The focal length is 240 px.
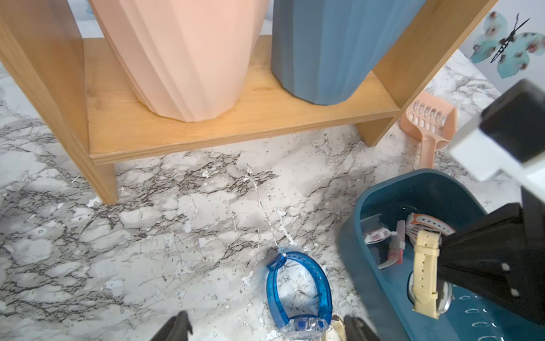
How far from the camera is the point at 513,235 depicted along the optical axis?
153mm

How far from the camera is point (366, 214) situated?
0.302 meters

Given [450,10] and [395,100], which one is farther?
[395,100]

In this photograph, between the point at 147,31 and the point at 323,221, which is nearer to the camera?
the point at 147,31

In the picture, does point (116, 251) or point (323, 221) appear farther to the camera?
point (323, 221)

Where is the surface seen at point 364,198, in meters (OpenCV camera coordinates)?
(0.092, 0.027, 0.248)

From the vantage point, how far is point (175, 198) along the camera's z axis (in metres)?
0.274

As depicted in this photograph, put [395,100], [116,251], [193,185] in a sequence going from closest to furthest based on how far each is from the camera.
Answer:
[116,251] → [193,185] → [395,100]

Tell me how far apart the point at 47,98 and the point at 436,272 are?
296mm

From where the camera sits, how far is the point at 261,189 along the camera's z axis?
0.304m

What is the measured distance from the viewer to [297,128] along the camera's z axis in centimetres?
27.0

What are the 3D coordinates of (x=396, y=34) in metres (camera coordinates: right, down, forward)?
(0.107, -0.110, 0.226)

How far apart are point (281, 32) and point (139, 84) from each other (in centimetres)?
13.5

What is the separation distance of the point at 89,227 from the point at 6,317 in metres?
0.087

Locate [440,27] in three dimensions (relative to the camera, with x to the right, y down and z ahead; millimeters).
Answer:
(167, -132, 261)

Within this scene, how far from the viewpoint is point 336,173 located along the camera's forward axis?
0.341 m

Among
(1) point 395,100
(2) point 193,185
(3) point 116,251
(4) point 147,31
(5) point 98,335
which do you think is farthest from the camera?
(1) point 395,100

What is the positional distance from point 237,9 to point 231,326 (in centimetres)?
24.1

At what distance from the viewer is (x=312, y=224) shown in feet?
0.964

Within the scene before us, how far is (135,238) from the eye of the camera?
24.2cm

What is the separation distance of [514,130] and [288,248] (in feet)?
0.675

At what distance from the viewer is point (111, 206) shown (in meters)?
0.254

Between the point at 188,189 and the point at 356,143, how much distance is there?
0.828 ft
